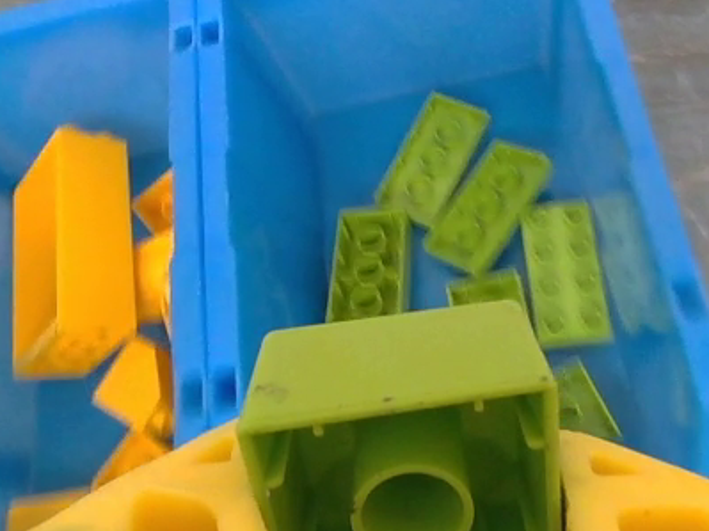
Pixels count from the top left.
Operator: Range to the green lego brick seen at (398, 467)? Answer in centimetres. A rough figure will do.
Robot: Its depth is about 7 cm.
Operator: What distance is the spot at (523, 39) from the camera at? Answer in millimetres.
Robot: The depth is 321 mm.
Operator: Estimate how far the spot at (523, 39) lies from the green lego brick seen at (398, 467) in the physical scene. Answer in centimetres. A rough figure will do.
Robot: Around 29 cm, point to point.
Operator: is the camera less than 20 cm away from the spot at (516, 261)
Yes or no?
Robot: No
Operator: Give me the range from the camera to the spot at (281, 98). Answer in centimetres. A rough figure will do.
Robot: Depth: 32 cm.
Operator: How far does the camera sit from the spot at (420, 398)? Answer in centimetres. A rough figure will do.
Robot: 7 cm, roughly.
